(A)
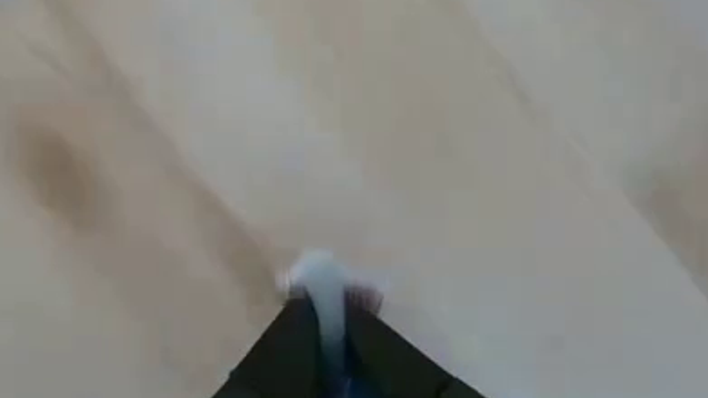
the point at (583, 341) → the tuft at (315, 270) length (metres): 0.070
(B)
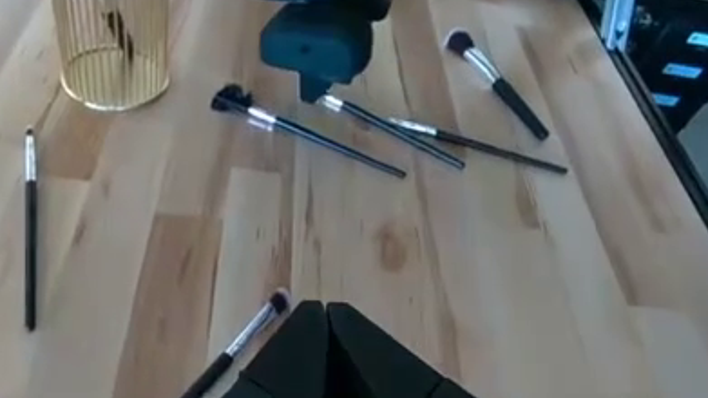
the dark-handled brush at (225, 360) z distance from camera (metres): 0.301
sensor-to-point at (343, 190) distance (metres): 0.412
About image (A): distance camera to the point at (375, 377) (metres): 0.074
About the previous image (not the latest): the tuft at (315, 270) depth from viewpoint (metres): 0.158
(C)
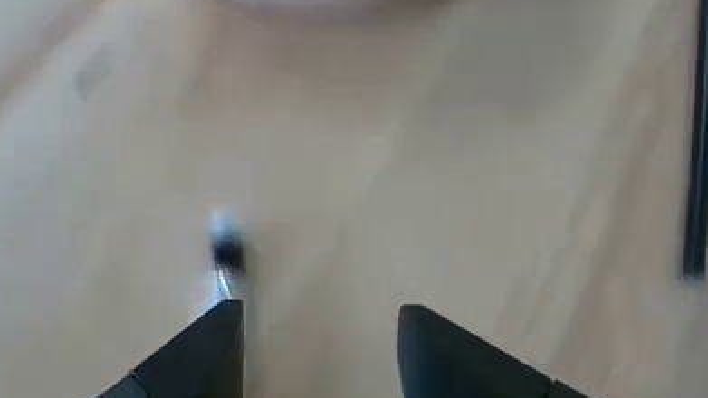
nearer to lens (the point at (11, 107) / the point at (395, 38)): point at (11, 107)
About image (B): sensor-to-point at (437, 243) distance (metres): 0.399
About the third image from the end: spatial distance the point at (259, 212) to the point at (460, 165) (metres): 0.055
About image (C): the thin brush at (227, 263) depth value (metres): 0.145
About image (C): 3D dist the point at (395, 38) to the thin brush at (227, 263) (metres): 0.084
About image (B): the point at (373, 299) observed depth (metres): 0.355
